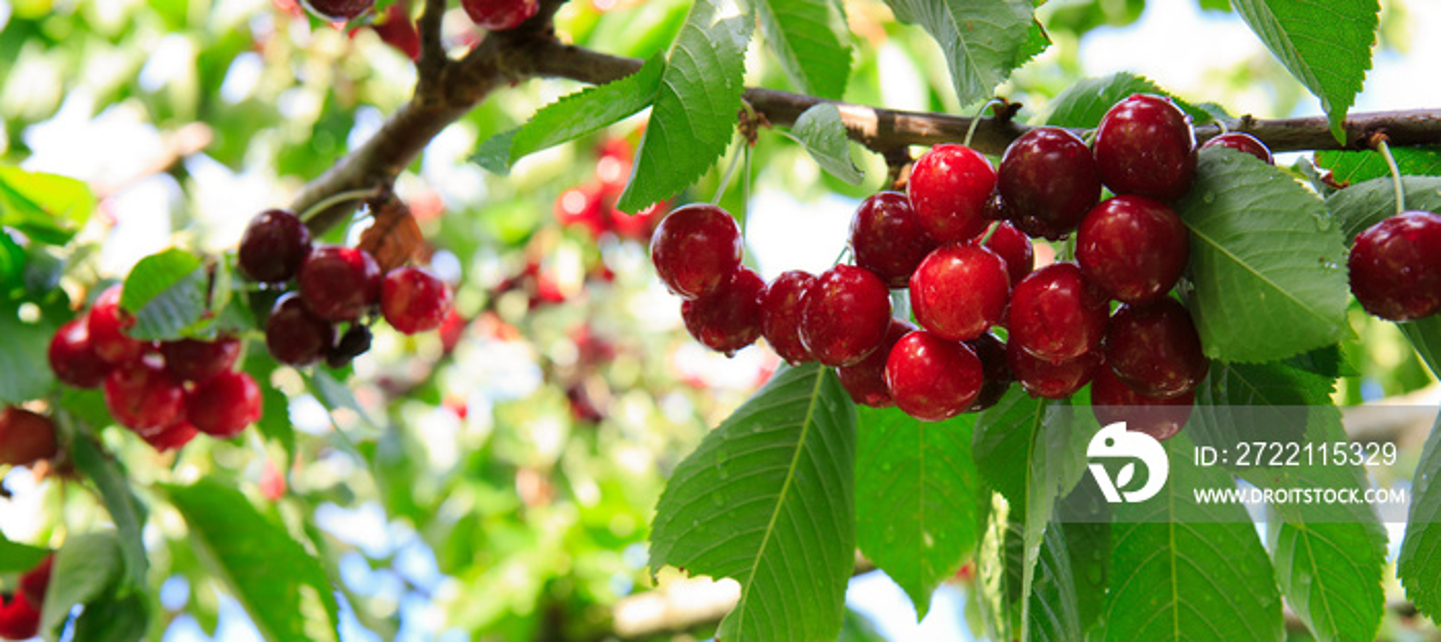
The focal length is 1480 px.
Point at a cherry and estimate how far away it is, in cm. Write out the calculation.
Pixel: (1133, 247)
Endpoints: (1077, 239), (1188, 256)
Size in pixels = sqrt((1188 - 1077)^2 + (256 - 239)^2) = 112 px
Real size: about 2.2 cm
Depth = focal length * real size / size in pixels = 1480 * 2.2 / 112 = 29.1 cm
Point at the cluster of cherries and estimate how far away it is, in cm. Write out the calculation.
Pixel: (985, 280)
Endpoints: (682, 311), (1269, 157)
Size in pixels = sqrt((1269 - 682)^2 + (311 - 157)^2) = 607 px
Real size: about 13.2 cm
Depth = focal length * real size / size in pixels = 1480 * 13.2 / 607 = 32.2 cm
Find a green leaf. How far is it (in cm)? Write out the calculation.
Pixel: (1260, 262)
Endpoints: (1223, 149), (1291, 354)
Size in pixels = sqrt((1291 - 1223)^2 + (354 - 149)^2) = 216 px
Real size: about 4.2 cm
Depth = focal length * real size / size in pixels = 1480 * 4.2 / 216 = 28.8 cm
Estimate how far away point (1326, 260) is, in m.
0.28
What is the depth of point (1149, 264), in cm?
29.2
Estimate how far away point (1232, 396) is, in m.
0.33
